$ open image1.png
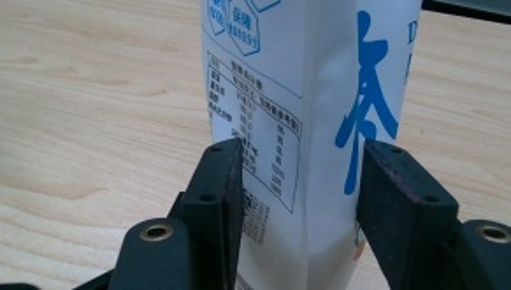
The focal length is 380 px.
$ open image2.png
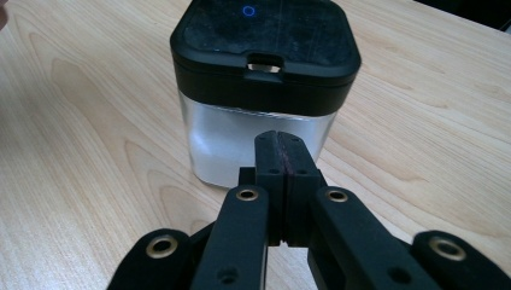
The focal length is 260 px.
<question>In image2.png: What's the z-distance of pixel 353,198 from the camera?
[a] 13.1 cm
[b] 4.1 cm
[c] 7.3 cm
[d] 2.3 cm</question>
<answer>c</answer>
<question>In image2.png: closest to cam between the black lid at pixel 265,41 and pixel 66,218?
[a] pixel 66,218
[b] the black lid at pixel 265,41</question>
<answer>b</answer>
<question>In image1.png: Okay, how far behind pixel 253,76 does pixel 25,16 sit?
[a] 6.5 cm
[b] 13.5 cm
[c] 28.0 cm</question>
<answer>c</answer>
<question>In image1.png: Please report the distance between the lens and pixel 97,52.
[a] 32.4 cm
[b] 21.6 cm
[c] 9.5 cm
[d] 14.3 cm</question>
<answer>a</answer>
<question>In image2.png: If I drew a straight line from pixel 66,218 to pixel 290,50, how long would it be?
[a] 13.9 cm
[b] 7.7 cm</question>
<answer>a</answer>
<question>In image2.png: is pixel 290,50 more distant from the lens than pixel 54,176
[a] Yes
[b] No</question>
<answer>b</answer>
